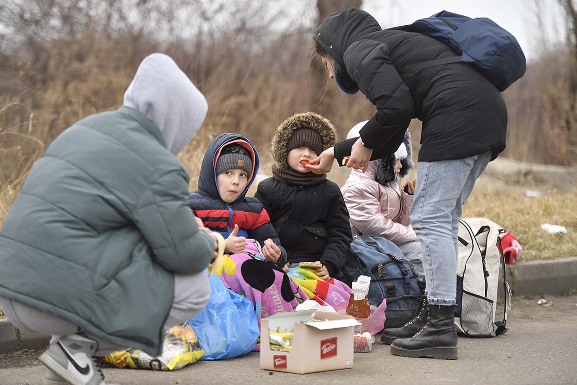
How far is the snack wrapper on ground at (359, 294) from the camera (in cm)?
799.2
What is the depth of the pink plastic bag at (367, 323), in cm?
824.2
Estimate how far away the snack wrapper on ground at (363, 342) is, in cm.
759.0
